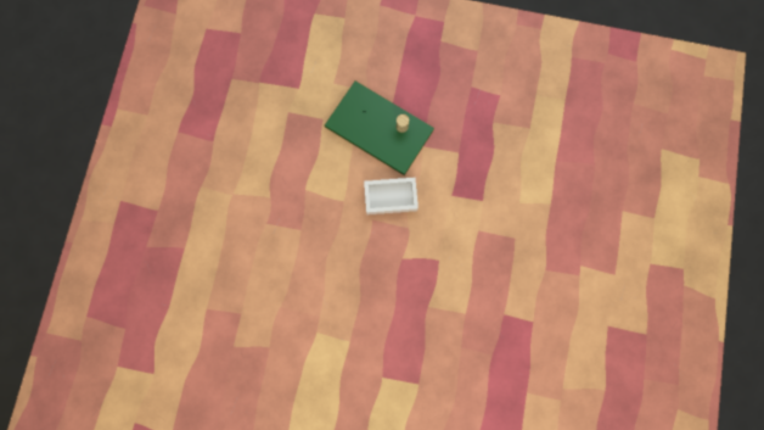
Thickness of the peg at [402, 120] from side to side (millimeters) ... 18 millimetres
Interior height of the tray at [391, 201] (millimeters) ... 10 millimetres
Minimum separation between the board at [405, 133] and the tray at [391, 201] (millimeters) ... 8 millimetres
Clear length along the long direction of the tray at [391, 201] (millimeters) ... 65 millimetres
